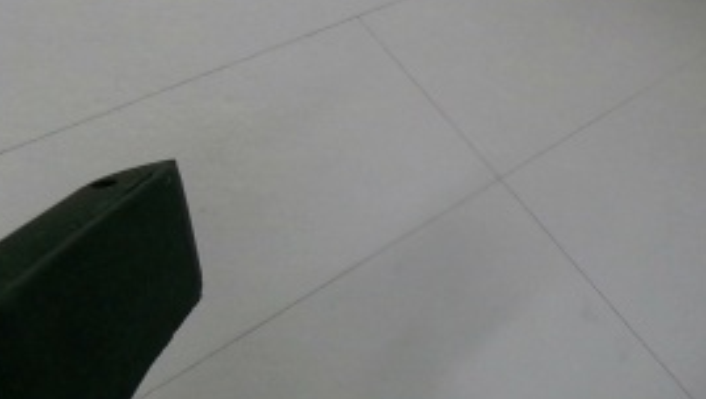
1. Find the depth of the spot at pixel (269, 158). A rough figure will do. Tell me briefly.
Somewhere near 204 millimetres.
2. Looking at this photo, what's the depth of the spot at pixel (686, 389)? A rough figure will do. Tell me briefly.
It's 170 millimetres away.
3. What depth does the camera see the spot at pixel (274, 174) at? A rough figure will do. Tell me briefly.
201 millimetres, roughly.
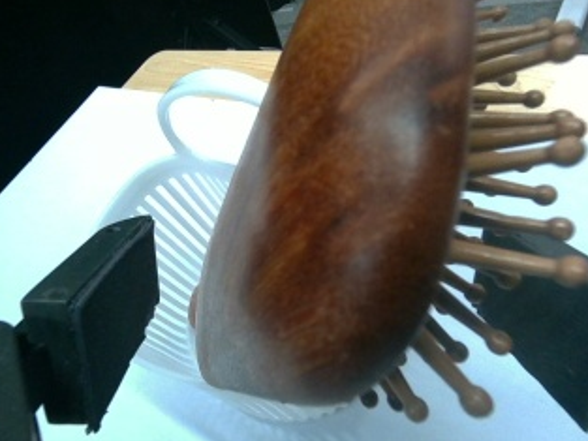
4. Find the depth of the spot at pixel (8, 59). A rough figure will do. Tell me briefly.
Somewhere near 980 millimetres.
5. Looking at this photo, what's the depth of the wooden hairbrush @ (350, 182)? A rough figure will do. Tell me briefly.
It's 37 millimetres away.
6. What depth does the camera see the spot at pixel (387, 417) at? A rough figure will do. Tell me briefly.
194 millimetres, roughly.
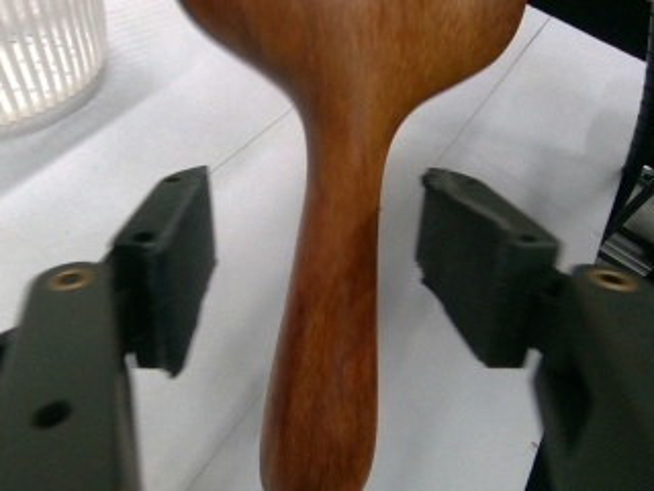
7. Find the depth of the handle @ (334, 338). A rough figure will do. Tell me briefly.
Somewhere near 91 millimetres.
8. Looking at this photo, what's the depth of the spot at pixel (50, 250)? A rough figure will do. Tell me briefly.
It's 186 millimetres away.
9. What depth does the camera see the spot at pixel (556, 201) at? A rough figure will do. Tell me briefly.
299 millimetres, roughly.
